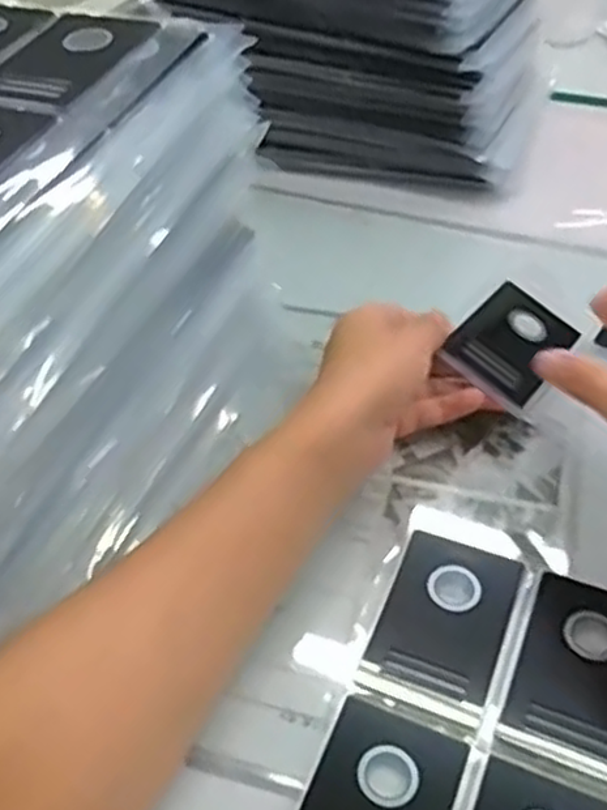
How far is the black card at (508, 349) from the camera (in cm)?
50.0
